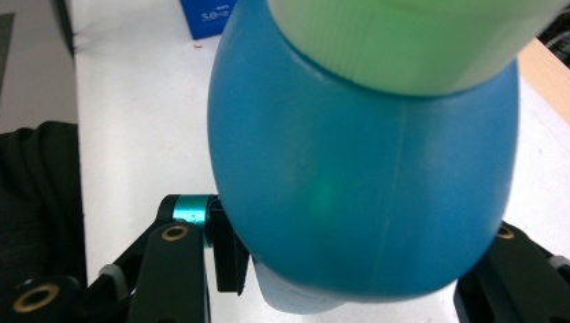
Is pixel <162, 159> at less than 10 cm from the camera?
No.
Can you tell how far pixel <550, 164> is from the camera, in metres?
0.300 m.
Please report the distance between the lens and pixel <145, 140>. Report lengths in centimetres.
31.2 cm.
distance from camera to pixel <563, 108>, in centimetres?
35.5 cm.
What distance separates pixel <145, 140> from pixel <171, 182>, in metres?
0.060 m.
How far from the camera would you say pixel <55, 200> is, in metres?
0.313 m.
